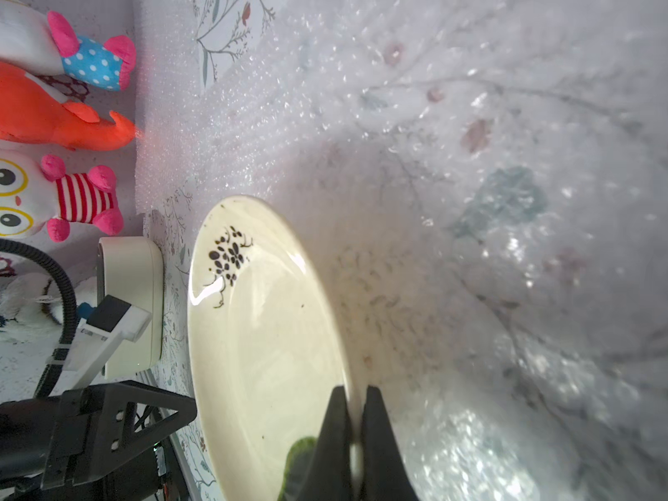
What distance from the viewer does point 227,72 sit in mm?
262

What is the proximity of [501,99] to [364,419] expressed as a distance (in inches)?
4.16

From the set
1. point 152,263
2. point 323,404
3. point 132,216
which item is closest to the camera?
point 323,404

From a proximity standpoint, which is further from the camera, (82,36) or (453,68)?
(82,36)

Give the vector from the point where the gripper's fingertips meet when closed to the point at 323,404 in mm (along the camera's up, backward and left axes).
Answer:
(-13, -27, 13)

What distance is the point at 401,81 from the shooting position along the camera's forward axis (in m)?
0.121

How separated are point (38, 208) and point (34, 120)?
12.3cm

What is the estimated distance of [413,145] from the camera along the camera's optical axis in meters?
0.118

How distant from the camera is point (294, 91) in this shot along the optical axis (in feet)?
0.601

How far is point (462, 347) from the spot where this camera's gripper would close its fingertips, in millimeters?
44

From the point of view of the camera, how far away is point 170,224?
43.1 cm

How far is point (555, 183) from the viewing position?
0.263ft

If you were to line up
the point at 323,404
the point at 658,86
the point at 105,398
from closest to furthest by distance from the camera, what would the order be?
1. the point at 658,86
2. the point at 323,404
3. the point at 105,398

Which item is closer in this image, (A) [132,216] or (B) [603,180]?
(B) [603,180]

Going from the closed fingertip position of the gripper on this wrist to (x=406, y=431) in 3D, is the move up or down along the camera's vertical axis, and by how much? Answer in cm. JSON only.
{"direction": "down", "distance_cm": 2.7}

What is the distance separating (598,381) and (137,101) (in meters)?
0.704

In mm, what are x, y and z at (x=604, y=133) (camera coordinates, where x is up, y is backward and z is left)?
(30, -71, -75)

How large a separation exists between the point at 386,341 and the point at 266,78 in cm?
19.1

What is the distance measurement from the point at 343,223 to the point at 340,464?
0.347 ft

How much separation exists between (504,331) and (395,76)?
109mm

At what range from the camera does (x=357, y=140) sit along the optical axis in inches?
5.62

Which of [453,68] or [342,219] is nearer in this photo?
[453,68]

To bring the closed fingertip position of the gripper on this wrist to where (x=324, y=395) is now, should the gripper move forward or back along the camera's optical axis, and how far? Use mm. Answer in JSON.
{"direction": "forward", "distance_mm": 26}

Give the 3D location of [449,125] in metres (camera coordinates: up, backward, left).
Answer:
(0.045, -0.105, -0.045)

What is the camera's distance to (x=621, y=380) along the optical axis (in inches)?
2.78

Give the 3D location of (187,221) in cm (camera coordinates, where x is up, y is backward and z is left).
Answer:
(3.5, -36.8, 18.3)

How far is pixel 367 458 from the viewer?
67mm
